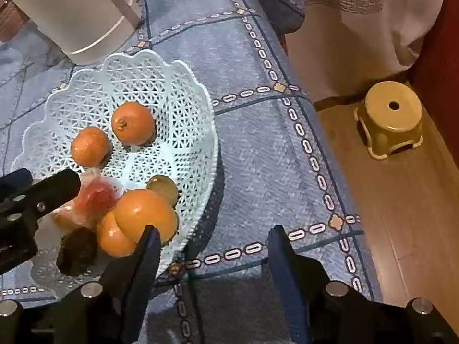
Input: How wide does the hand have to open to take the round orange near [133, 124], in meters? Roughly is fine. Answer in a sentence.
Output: The round orange near [133, 124] has a width of 0.04 meters.
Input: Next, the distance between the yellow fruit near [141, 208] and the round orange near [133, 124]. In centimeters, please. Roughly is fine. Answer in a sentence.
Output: The distance separating the yellow fruit near [141, 208] and the round orange near [133, 124] is roughly 9 centimeters.
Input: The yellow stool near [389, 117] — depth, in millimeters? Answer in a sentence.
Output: Looking through the camera, the yellow stool near [389, 117] is about 777 millimeters away.
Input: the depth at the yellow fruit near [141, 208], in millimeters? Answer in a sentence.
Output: The estimated depth of the yellow fruit near [141, 208] from the camera is 190 millimeters.
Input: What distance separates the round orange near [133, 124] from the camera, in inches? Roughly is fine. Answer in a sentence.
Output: The round orange near [133, 124] sits 10 inches from the camera.
